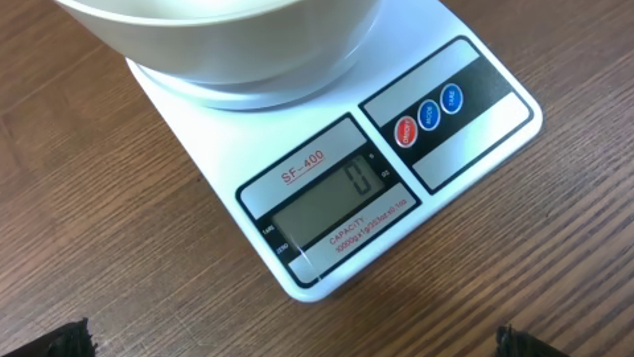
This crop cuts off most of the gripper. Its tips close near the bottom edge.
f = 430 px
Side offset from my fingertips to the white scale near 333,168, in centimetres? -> right: 1.5 cm
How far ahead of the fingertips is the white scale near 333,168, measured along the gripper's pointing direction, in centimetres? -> 11.6 cm
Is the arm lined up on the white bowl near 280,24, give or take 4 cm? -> no
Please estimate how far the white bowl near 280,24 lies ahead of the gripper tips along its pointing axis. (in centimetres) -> 7.7 cm
